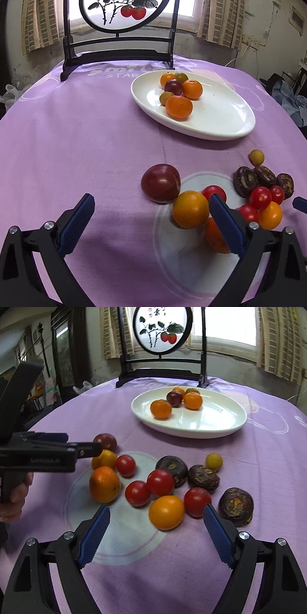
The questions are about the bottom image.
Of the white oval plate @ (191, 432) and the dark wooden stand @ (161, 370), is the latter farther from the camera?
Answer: yes
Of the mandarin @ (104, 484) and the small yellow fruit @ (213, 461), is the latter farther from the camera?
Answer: yes
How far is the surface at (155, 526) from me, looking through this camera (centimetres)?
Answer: around 14.8 cm
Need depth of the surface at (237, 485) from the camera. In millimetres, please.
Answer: around 174 mm
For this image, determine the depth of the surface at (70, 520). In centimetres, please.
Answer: around 15.5 cm
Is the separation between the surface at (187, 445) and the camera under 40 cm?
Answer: yes
